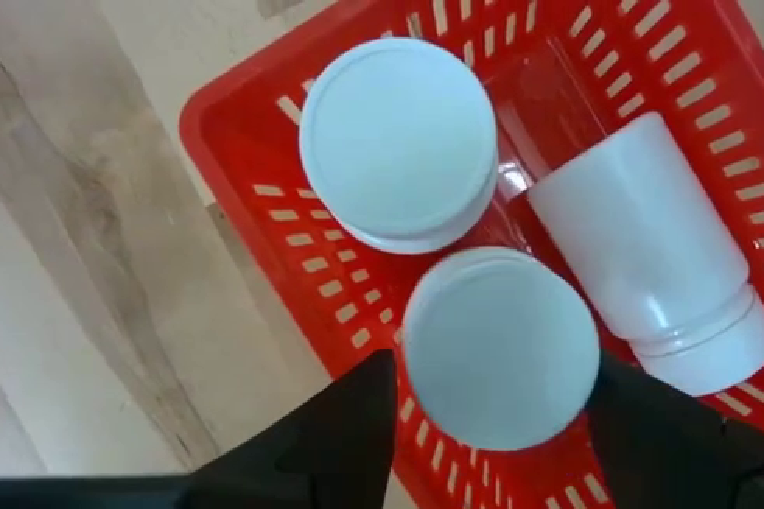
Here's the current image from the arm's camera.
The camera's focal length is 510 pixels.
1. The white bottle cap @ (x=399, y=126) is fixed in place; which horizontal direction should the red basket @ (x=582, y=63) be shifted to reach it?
left
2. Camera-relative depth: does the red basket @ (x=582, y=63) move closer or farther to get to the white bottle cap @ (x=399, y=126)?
closer
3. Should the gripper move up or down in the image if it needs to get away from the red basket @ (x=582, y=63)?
down
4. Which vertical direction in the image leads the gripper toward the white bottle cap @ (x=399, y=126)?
up
